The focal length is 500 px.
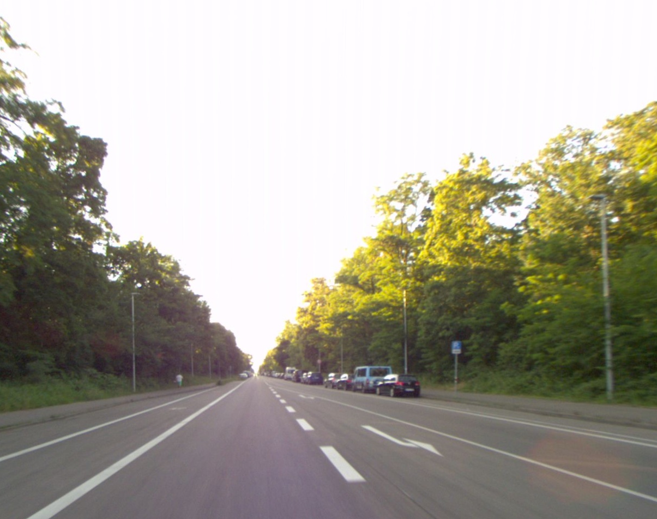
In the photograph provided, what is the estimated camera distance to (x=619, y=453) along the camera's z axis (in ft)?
33.6

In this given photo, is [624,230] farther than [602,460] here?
Yes

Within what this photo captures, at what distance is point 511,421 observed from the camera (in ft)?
55.2

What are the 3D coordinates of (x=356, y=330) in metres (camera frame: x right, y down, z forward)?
(3.30, 9.24, 64.28)

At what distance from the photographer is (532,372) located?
29.7m

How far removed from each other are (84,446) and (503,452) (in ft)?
31.2

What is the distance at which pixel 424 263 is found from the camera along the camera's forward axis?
47.6 metres

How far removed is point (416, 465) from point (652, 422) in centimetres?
1115

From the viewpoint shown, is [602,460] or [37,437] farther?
[37,437]

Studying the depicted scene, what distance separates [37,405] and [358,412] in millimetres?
15210

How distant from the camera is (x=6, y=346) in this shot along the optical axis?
1179 inches

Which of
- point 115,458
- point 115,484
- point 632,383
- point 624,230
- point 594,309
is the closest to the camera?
point 115,484

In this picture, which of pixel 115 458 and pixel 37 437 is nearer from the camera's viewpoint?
pixel 115 458

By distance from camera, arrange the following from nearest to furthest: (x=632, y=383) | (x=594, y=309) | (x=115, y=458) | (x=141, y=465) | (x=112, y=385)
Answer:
(x=141, y=465), (x=115, y=458), (x=632, y=383), (x=594, y=309), (x=112, y=385)

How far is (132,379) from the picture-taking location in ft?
135

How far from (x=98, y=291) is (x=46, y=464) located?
28.8m

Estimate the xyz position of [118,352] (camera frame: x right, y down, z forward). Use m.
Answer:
(-17.44, 7.48, 38.41)

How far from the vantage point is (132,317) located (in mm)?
43436

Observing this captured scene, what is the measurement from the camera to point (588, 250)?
1263 inches

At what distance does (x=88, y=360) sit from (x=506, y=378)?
1171 inches

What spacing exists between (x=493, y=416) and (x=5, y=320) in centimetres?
3000

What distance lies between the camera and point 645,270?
2524cm

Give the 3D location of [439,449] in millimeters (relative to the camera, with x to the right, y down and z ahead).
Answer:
(2281, 3935, 10141)
